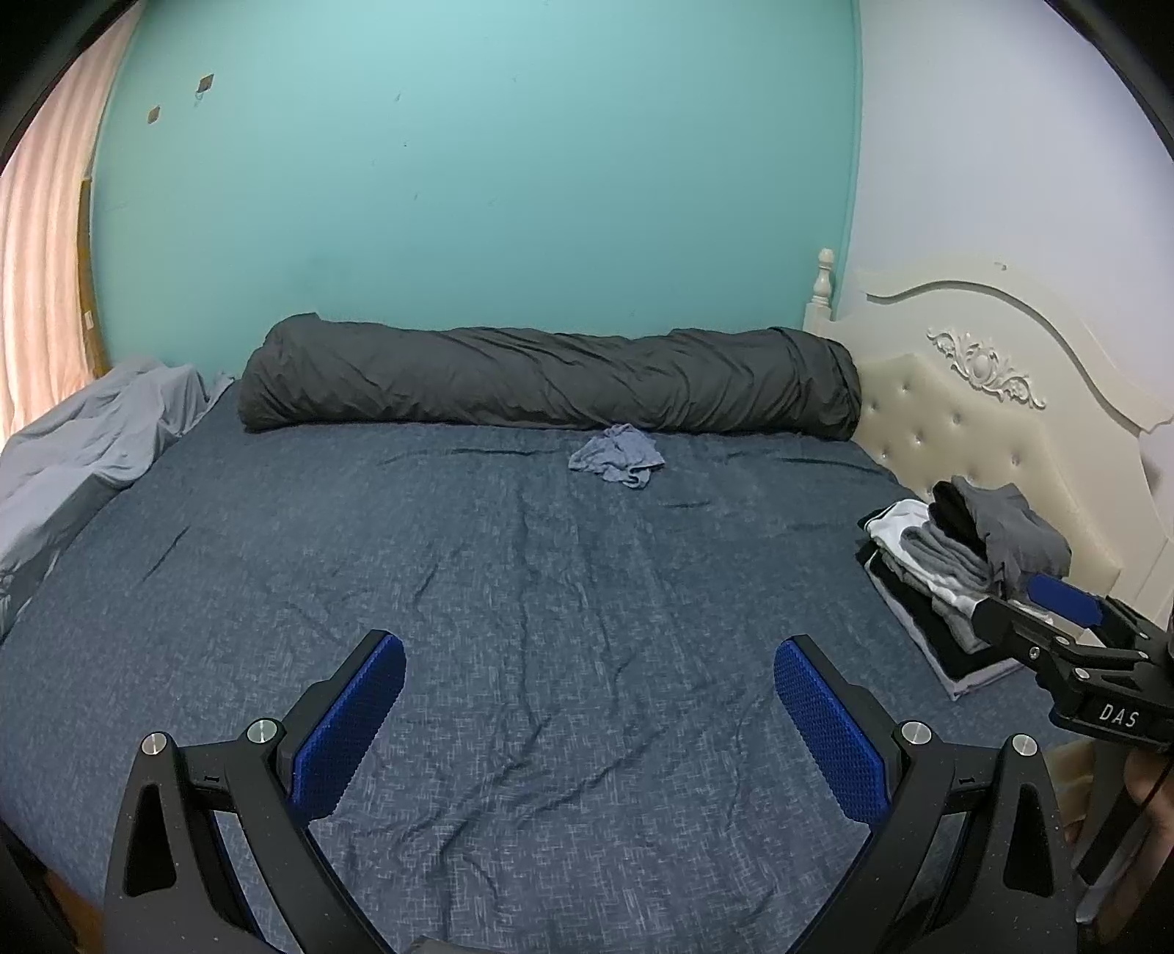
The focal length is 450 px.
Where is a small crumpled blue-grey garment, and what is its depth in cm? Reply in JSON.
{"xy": [618, 456], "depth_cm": 100.4}
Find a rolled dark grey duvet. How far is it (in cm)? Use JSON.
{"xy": [551, 379], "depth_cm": 108.9}
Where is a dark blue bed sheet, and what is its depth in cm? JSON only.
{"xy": [514, 588], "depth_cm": 64.2}
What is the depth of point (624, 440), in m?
1.051
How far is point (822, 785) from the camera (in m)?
0.386
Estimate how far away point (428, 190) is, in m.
1.007
